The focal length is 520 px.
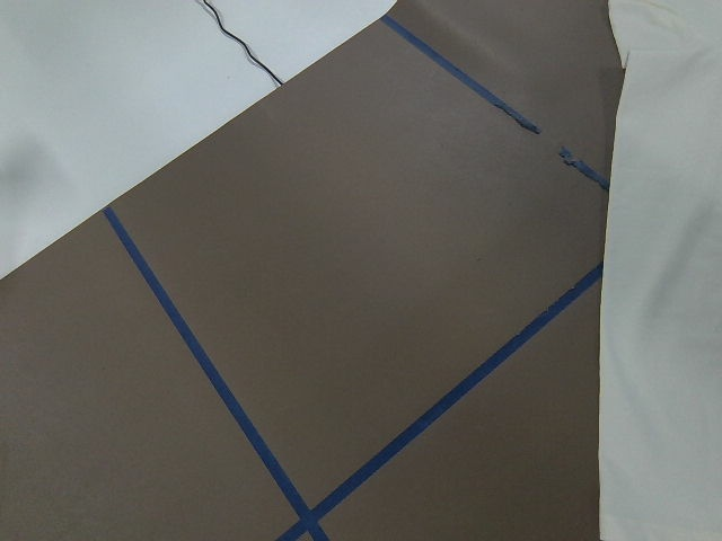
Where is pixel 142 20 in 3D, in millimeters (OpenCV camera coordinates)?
(-362, -418, 865)

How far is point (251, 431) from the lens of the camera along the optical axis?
45.6 centimetres

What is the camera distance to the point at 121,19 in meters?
0.873

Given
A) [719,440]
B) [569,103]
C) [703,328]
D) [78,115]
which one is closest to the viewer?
[719,440]

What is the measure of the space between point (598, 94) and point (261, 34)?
20.30 inches

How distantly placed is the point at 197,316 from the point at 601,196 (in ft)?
1.328

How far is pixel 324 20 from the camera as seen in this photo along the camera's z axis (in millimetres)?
805

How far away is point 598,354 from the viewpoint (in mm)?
440

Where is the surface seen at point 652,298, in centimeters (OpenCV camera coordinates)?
(25.1, 2.1, 45.2)

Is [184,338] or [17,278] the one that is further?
[17,278]

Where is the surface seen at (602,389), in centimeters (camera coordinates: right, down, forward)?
(19.7, 9.5, 42.8)

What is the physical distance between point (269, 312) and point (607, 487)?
319 millimetres

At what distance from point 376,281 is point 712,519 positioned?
319 millimetres

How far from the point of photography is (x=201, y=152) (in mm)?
595

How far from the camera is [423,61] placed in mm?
605

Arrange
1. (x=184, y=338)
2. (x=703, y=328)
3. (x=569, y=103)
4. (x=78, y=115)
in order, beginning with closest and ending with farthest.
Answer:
(x=703, y=328) → (x=184, y=338) → (x=569, y=103) → (x=78, y=115)

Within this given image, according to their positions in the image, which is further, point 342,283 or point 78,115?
point 78,115

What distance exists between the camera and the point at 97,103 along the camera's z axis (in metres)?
0.795

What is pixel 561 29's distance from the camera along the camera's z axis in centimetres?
59.4

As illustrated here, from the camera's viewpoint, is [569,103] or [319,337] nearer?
[319,337]

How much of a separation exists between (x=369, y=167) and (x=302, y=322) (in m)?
0.182

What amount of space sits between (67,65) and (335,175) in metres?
0.577

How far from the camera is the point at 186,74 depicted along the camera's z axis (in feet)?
2.608
